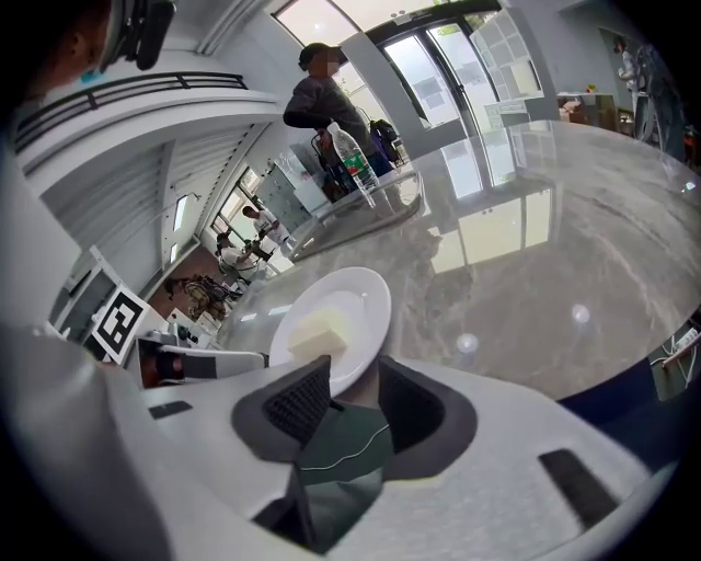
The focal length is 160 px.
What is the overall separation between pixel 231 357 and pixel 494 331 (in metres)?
0.212

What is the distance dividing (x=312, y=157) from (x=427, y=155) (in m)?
2.994

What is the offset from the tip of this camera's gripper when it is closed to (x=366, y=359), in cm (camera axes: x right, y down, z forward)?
(1.7, 0.8, 0.4)

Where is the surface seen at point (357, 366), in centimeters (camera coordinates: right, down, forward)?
(0.4, 6.9, 11.4)

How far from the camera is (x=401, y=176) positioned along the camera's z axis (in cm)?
41.4

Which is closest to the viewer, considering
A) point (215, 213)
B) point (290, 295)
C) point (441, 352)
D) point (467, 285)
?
point (441, 352)

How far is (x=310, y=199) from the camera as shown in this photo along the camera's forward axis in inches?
115.66

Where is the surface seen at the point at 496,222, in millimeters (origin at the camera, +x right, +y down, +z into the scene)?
(148, -53, 132)

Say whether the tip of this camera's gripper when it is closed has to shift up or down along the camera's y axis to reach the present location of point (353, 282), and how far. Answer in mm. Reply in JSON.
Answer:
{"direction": "up", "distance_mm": 44}

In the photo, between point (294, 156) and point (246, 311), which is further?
point (294, 156)

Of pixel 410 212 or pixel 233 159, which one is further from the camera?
pixel 233 159

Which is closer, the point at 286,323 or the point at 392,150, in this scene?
the point at 286,323

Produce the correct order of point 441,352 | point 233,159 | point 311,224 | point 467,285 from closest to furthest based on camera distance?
point 441,352, point 467,285, point 311,224, point 233,159

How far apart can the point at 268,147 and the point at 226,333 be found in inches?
148.38

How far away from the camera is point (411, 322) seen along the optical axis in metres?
0.122

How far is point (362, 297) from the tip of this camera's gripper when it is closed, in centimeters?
7.1

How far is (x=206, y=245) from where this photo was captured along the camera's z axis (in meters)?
4.196

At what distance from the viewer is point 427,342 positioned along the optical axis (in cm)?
10.4

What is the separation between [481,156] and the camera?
9.98 inches

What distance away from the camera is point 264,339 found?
9.20 inches

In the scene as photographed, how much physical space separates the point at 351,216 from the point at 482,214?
29.9cm

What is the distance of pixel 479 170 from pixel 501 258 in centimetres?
22.6

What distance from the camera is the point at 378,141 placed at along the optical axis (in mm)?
2161

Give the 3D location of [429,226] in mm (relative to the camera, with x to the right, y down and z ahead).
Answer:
(99, -61, 193)

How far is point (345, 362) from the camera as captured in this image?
0.406 feet

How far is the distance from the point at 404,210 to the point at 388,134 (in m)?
2.785

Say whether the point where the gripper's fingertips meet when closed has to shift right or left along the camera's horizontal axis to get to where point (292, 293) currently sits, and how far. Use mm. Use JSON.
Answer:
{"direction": "left", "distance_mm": 99}
